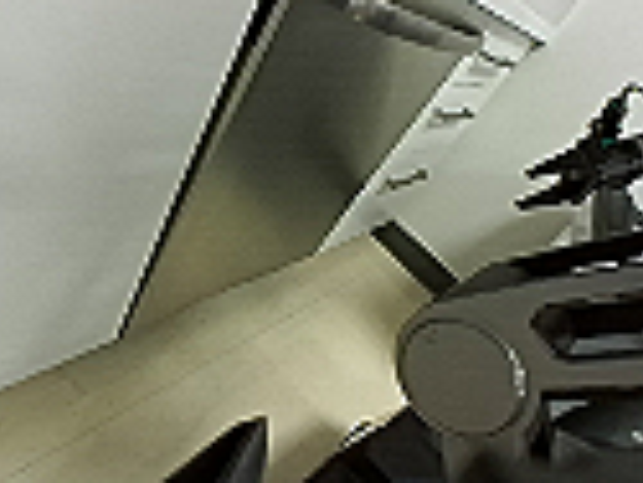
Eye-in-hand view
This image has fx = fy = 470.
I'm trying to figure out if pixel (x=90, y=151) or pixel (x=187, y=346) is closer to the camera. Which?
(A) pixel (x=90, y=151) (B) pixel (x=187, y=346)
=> A
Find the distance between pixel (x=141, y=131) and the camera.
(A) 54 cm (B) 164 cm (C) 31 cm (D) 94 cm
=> A
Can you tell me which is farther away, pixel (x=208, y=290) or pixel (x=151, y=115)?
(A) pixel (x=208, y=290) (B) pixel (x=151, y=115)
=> A
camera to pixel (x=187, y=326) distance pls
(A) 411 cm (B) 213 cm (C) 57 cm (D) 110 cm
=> D
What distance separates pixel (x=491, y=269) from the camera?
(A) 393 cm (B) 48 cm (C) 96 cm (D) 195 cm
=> B
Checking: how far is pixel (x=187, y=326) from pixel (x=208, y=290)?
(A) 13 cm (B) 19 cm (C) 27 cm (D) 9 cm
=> A
